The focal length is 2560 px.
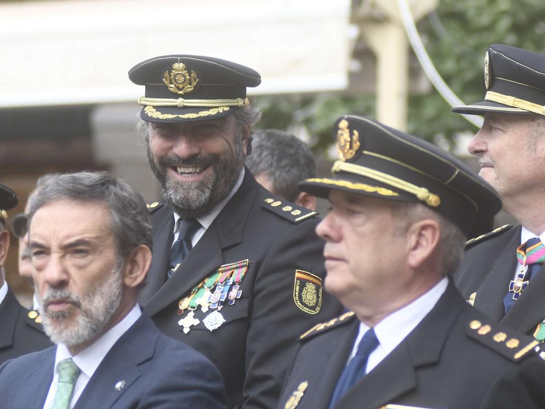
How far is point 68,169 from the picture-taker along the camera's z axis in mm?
25015

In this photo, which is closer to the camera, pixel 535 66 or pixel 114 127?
pixel 535 66

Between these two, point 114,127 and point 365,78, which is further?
point 114,127

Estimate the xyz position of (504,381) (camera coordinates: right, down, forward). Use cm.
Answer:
(48, 37, 535)

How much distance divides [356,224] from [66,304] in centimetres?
98

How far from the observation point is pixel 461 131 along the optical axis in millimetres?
18431

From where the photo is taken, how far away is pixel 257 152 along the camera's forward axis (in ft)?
33.6

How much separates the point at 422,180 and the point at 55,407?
1.26 m

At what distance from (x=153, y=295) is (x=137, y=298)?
0.53 m

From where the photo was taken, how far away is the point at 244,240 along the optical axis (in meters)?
7.81

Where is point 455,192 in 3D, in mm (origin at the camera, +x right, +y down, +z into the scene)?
(414, -28, 5814)

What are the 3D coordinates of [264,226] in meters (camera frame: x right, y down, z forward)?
(-0.03, 0.07, 7.87)

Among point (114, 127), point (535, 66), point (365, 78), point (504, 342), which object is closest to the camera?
point (504, 342)

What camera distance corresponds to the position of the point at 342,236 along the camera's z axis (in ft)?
19.1

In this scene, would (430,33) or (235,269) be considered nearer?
(235,269)

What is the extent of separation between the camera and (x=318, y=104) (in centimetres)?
1899

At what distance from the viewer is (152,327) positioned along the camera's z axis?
6.65 m

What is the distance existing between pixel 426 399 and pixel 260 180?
4674mm

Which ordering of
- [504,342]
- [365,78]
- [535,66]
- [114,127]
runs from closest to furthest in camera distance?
1. [504,342]
2. [535,66]
3. [365,78]
4. [114,127]

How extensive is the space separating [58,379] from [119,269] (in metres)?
0.32

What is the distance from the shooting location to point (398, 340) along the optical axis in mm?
5724

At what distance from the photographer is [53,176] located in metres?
7.38

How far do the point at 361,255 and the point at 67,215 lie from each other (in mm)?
1105
